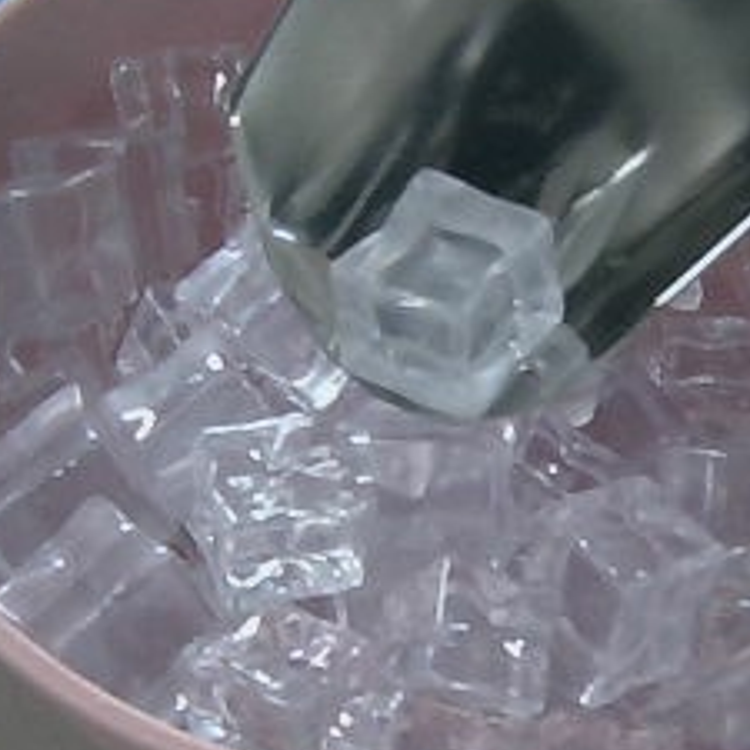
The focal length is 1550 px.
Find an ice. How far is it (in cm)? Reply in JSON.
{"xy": [441, 331], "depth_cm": 22.2}
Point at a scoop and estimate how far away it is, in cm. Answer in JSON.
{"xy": [538, 18], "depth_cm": 22.7}
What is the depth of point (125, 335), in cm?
25.2
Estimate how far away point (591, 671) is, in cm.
21.0
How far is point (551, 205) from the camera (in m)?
0.224
